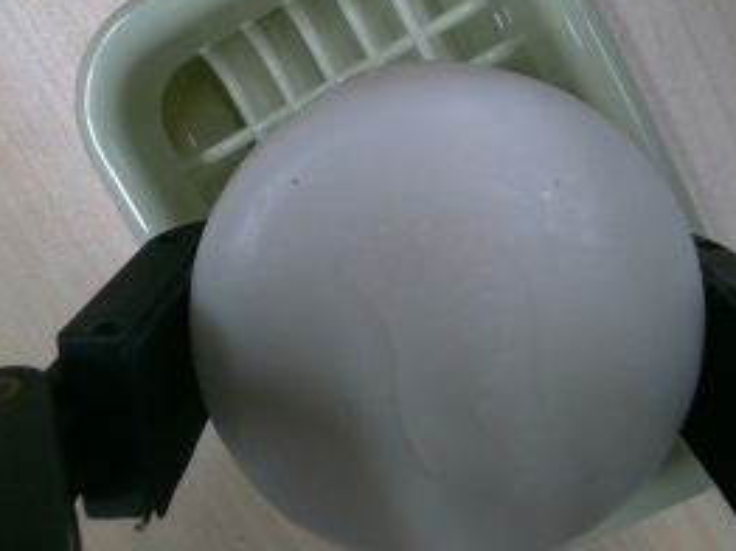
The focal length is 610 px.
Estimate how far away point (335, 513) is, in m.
0.07
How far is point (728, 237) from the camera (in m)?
0.13
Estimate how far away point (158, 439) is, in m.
0.07
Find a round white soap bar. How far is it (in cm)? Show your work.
Position in the image: (448, 296)
Opposite edges: (192, 307), (700, 307)
Span in the image = 700 - 192 = 508 px
Physical span ~ 6.1 cm
Distance = focal length * physical span / span in the image = 610 * 6.1 / 508 = 7.3 cm
